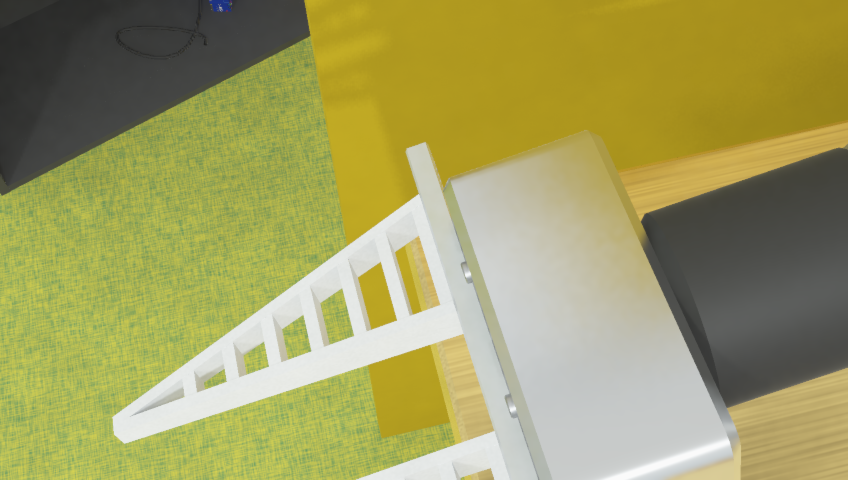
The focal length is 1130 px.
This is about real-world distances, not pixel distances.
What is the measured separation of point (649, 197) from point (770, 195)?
0.492 ft

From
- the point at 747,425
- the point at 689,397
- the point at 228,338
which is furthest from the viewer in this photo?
the point at 747,425

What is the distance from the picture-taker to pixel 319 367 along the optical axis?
26.0 cm

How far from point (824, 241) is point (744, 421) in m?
0.137

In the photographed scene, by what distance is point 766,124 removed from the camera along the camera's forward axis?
81.0 centimetres

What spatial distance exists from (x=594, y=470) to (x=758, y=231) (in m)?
0.060

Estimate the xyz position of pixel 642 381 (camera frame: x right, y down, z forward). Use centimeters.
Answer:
(4.2, 2.7, 21.7)

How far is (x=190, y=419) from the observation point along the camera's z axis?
0.866 ft

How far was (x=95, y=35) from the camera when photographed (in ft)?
4.967

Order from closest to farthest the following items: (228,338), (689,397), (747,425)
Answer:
(689,397)
(228,338)
(747,425)

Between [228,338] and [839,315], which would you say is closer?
[839,315]

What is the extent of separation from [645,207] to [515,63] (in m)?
0.297

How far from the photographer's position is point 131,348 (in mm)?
1330

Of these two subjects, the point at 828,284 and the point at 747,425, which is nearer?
the point at 828,284

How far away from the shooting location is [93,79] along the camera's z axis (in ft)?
4.865

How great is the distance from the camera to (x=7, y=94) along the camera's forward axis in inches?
58.05

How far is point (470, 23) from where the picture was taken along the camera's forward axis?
2.026ft

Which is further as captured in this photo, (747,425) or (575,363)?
(747,425)

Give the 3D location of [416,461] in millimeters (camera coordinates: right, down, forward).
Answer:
(-2, 47, 238)

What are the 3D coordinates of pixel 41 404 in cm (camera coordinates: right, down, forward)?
(-44.2, 19.0, 130.1)

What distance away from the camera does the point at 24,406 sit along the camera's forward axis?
1.300 metres

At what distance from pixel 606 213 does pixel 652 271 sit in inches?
0.69

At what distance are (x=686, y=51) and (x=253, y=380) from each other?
19.84 inches
